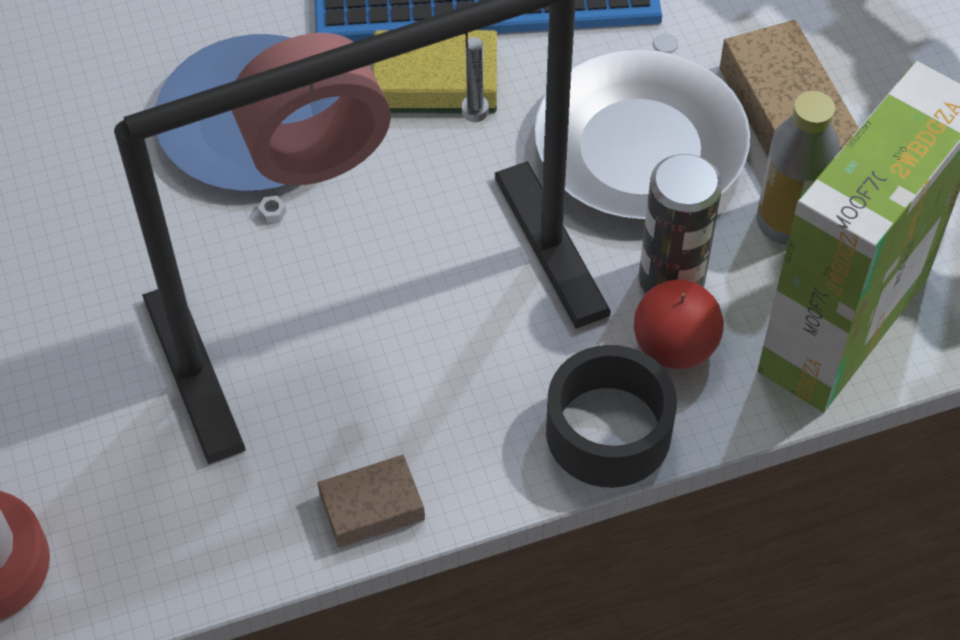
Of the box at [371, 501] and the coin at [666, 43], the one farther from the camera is the coin.
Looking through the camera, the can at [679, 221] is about 1.34 meters away.
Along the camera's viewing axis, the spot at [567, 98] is 1.30 meters out.
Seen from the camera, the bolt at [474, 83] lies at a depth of 1.25 meters.
